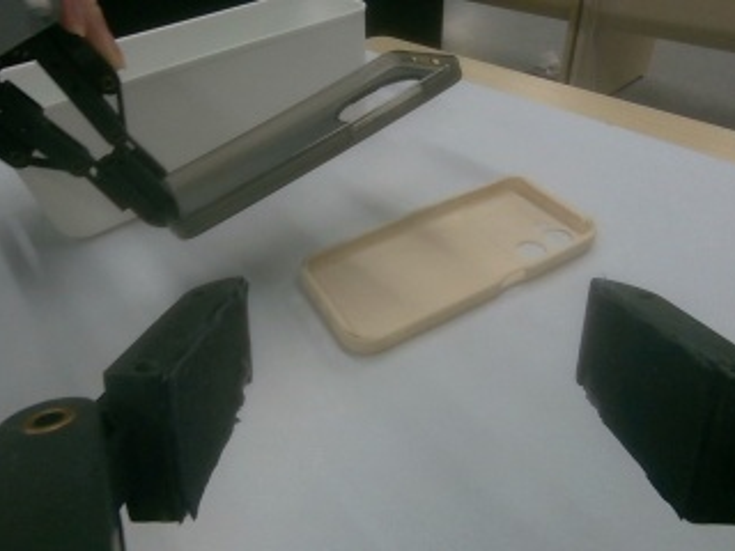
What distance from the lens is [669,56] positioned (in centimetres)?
218.4

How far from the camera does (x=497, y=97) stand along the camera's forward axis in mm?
463

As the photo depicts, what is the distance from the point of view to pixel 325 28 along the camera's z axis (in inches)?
14.53

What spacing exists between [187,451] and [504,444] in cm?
17.2

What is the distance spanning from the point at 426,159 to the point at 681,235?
184mm

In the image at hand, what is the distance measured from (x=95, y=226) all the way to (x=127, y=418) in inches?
12.72

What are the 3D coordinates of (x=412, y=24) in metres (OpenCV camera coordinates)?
(0.127, -0.711, 1.403)

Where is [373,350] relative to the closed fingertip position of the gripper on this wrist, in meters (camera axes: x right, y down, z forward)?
(-0.007, 0.031, 0.140)

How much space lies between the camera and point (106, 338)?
278mm

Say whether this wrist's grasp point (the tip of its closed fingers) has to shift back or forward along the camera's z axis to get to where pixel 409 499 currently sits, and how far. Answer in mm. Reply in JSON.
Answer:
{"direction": "forward", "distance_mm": 86}

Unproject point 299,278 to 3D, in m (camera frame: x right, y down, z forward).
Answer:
(-0.040, 0.002, 0.301)

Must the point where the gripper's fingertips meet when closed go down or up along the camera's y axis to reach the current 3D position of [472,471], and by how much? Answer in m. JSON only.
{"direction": "down", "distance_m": 0.074}

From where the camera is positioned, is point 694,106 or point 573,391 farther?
point 694,106

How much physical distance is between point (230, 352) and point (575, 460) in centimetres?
17.3

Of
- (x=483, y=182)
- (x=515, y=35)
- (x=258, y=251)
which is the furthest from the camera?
(x=515, y=35)

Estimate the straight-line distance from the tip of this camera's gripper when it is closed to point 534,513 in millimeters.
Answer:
127

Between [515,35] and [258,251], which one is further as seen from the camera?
[515,35]

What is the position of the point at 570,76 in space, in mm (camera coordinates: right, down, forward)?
(713, -697, 1735)

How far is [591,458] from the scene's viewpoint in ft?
0.668

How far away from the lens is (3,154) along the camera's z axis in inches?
8.05

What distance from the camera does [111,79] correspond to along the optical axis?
0.211 meters

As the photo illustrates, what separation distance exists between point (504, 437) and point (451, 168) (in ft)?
0.729

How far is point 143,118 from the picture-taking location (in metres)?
0.322

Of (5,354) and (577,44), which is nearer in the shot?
(5,354)

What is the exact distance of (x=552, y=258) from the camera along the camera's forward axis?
0.285m

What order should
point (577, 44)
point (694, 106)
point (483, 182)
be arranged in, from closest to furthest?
point (483, 182), point (577, 44), point (694, 106)

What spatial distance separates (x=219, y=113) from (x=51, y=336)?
180 millimetres
